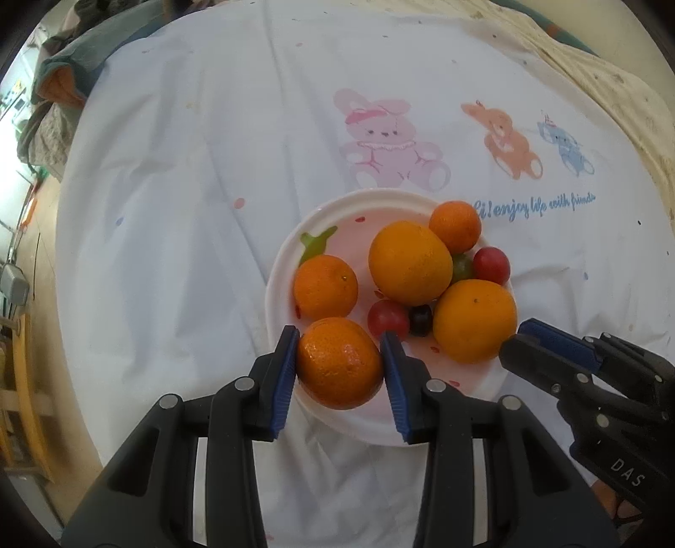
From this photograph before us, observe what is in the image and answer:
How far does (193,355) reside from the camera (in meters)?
0.152

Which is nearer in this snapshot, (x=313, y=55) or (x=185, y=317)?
(x=185, y=317)

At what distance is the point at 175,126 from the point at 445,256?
312 mm

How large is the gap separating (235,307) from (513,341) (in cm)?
17.6

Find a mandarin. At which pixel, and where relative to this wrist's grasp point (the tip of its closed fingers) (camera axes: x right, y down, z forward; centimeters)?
[340,363], offset (0.1, 0.1, -3.4)

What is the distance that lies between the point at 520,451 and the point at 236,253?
0.665 feet

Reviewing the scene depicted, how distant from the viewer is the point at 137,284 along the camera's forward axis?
16.5cm

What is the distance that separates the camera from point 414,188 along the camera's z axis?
233 mm

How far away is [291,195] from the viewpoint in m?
0.215

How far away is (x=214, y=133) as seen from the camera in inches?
8.88

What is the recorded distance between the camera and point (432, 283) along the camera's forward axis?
166mm

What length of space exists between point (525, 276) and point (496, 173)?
0.120 metres

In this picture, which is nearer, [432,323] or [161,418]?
[161,418]

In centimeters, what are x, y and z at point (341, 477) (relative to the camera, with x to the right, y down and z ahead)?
(0.1, 14.8, 14.2)

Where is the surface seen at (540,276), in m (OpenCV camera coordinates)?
(0.201, 0.006, 0.203)

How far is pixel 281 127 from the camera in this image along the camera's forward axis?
236 millimetres

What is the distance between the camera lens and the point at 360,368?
98 millimetres

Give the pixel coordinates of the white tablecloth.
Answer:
(211, 169)

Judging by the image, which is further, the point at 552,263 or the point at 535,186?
the point at 535,186
